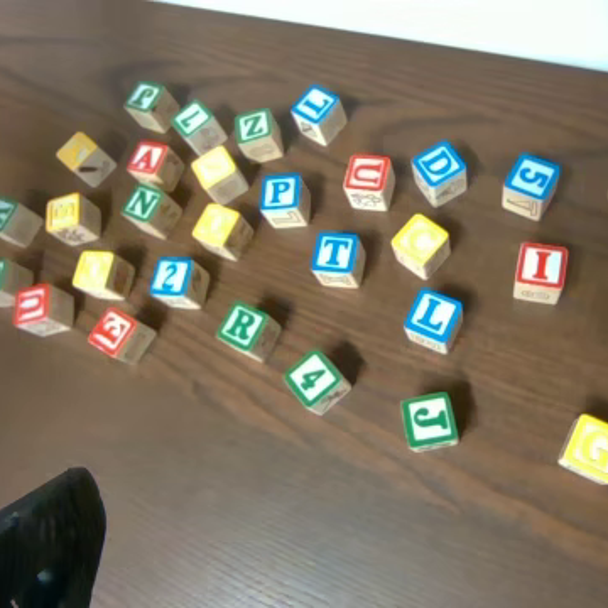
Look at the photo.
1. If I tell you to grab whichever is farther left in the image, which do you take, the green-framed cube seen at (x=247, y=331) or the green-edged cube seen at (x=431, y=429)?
The green-framed cube.
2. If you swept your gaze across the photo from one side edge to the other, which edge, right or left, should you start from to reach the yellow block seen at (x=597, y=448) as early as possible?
Right.
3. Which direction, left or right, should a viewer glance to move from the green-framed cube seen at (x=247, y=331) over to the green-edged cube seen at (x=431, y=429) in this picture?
Right.
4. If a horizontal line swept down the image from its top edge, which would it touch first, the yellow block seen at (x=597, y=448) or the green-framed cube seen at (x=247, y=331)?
The green-framed cube.
